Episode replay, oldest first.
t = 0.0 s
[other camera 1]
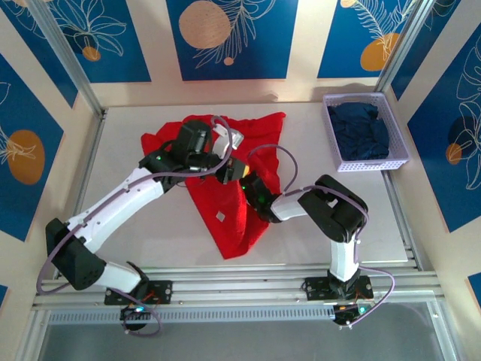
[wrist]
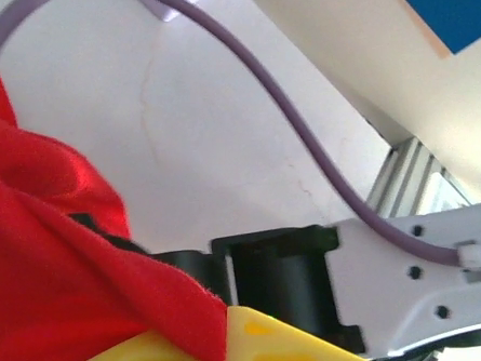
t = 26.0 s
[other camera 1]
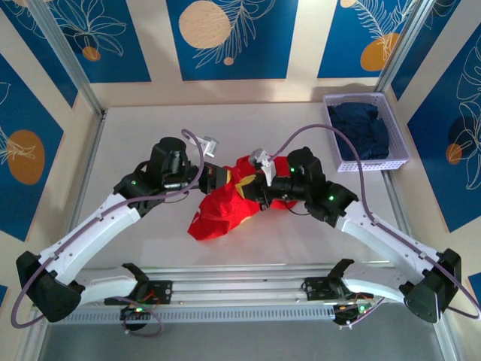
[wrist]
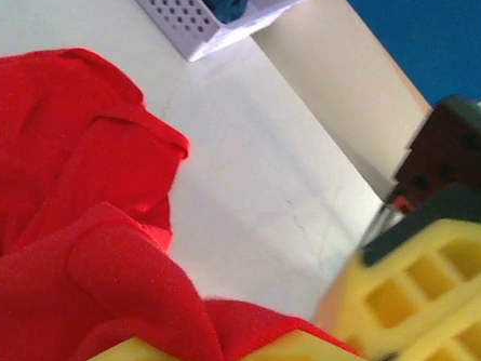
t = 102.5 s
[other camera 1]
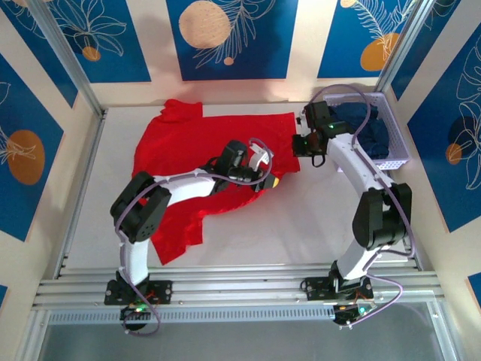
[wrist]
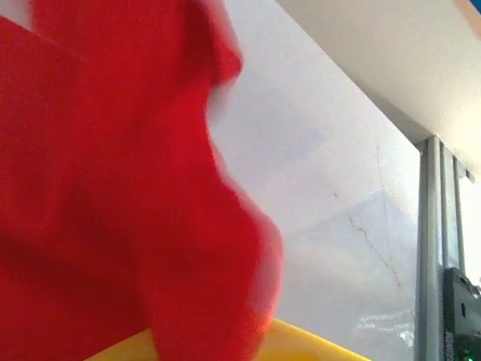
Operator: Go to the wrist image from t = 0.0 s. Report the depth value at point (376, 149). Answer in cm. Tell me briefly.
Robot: Close to 62.9 centimetres.
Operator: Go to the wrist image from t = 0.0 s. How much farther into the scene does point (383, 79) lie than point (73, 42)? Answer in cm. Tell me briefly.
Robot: Something like 24.7 centimetres.
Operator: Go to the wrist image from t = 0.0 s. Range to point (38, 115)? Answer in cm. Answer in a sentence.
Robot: It's about 37.0 centimetres away.
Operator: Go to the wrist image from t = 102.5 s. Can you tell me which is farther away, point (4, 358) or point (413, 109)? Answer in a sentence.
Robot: The farther one is point (413, 109).
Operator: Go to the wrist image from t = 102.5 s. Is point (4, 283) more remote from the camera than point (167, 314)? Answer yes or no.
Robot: Yes.
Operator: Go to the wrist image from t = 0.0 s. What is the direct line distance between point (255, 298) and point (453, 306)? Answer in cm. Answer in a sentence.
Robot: They're about 9.0 centimetres apart.
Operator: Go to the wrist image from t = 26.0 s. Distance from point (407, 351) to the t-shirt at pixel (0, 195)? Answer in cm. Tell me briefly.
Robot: Somewhere around 31.9 centimetres.
